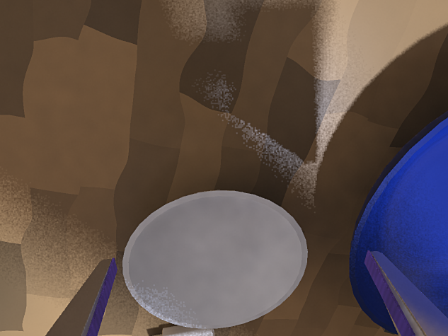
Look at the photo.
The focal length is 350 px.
Quick one: depth of the bowl seen at column 215, row 259?
Options: 0.386 m | 0.201 m
Answer: 0.201 m
which is nearer, the spot at column 175, row 6 or the spot at column 395, row 134
Options: the spot at column 175, row 6 | the spot at column 395, row 134
Answer: the spot at column 175, row 6
i need the depth for the spot at column 131, row 59
Options: 0.082 m | 0.147 m
Answer: 0.147 m
Say the depth of the spot at column 244, row 17.
Options: 0.679 m | 0.312 m | 0.143 m | 1.479 m
Answer: 0.143 m
Which is the more distant of the spot at column 256, row 20 and the spot at column 175, row 308?
Options: the spot at column 256, row 20 | the spot at column 175, row 308
Answer: the spot at column 175, row 308
